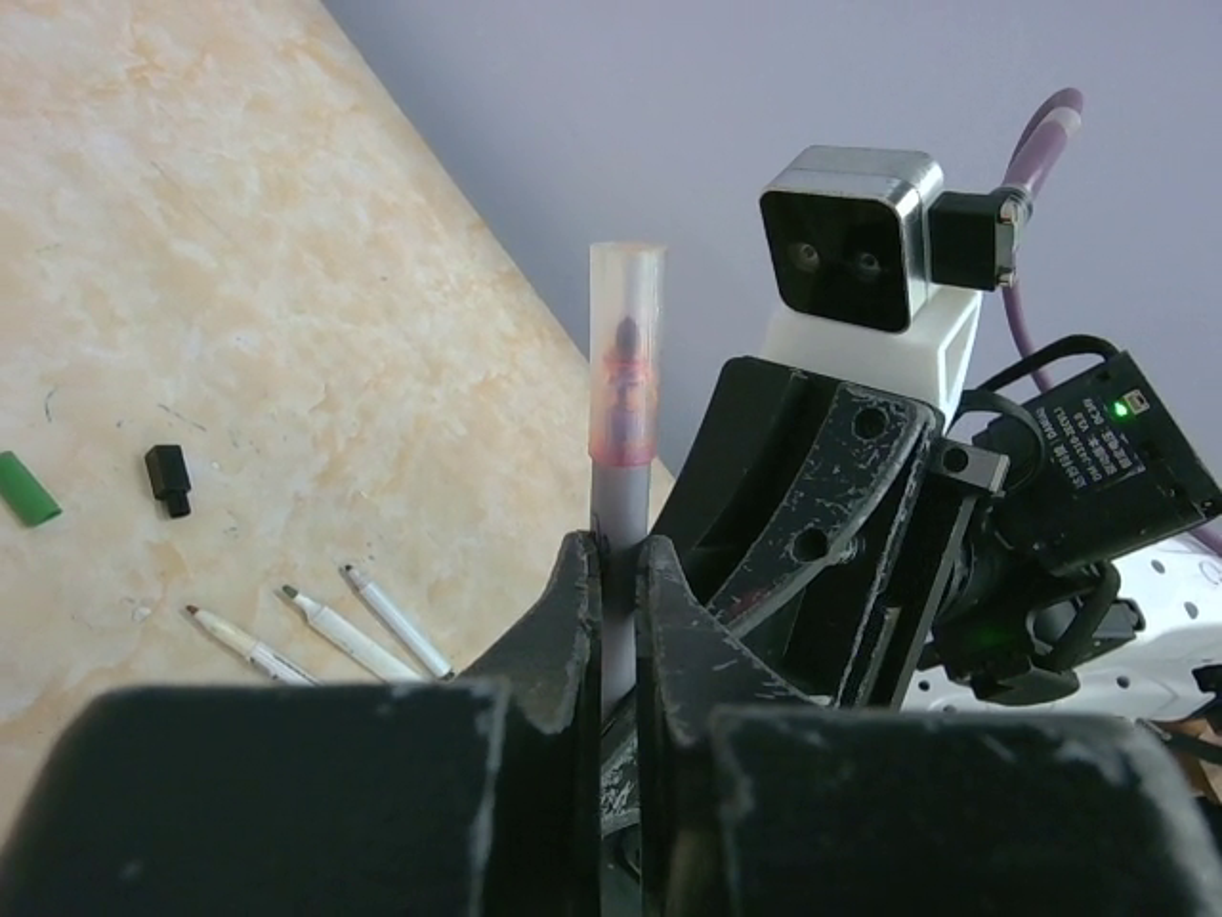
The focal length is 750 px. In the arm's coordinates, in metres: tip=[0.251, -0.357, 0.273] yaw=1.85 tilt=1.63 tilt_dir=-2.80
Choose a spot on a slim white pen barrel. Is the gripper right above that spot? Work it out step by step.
Slim white pen barrel: pixel (413, 639)
Spot straight below the gripper: (140, 846)
Offset right in the picture ≈ 0.088 m
Offset up in the picture ≈ 0.126 m
Picture right, in the arm's axes = (cos(yaw), sin(yaw)) = (cos(1.85), sin(1.85)) = (-0.276, 0.961)
Picture up, in the arm's axes = (-sin(yaw), cos(yaw)) = (-0.961, -0.276)
Move = offset right × picture right + offset up × picture up = 0.088 × (-0.276, 0.961) + 0.126 × (-0.961, -0.276) = (-0.145, 0.050) m
New position = tip + move = (0.251, -0.357) + (-0.145, 0.050) = (0.106, -0.307) m
Length of the move = √((-0.145)² + 0.050²) = 0.153 m
Lined up (within 0.02 m)? 0.153 ≥ 0.02, so no
